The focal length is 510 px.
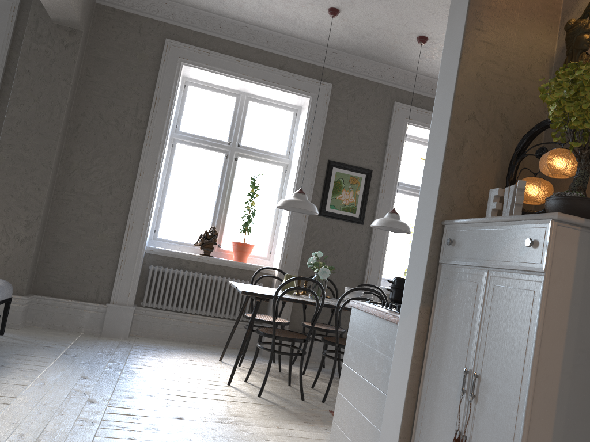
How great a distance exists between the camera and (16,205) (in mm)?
4532

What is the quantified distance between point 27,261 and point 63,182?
0.80 metres

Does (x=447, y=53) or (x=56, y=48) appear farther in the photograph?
(x=56, y=48)

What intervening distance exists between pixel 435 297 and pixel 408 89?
4200 millimetres

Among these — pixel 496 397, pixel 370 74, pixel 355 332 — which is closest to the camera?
pixel 496 397

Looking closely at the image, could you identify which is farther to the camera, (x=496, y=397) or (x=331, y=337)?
(x=331, y=337)

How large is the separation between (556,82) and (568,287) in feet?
2.14

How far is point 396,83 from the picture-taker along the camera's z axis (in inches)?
227

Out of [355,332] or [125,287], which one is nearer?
[355,332]

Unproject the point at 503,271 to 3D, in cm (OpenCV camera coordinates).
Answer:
(61, 16, 166)

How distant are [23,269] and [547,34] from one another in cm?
446

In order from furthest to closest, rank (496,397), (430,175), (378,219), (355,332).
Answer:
(378,219) > (355,332) > (430,175) > (496,397)

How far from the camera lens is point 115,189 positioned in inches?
195

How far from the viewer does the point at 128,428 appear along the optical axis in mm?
2686

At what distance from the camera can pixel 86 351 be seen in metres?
4.15

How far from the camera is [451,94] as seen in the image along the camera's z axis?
2162 mm

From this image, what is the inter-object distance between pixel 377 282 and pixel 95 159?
124 inches

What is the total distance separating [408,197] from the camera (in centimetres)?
1009

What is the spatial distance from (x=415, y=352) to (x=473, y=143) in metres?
0.90

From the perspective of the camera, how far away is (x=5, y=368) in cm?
332

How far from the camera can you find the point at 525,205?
2.21 m

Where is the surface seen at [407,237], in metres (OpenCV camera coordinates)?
(1.77, 0.33, 10.05)

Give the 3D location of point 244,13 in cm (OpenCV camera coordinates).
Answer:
(-71, -203, 498)
